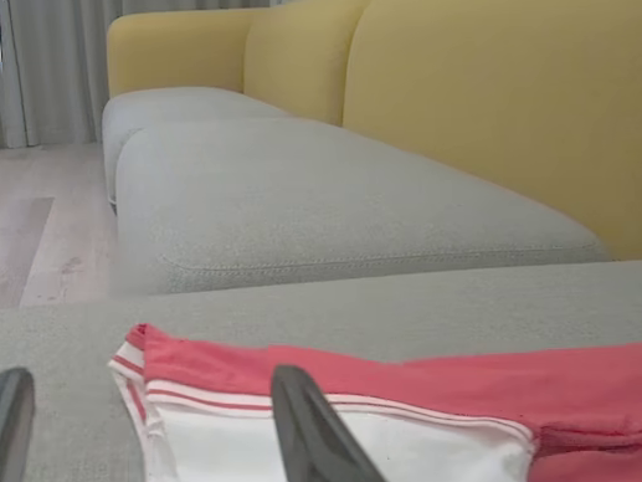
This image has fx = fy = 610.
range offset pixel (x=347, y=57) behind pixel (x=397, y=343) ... 1.4 metres
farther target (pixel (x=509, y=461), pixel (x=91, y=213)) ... pixel (x=91, y=213)
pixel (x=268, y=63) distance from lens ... 2.4 metres
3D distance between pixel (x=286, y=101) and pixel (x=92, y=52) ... 1.8 metres
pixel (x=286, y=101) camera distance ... 2.2 metres
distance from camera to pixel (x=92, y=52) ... 3.4 metres
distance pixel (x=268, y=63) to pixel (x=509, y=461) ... 2.3 metres
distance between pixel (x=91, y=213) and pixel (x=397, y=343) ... 1.9 metres
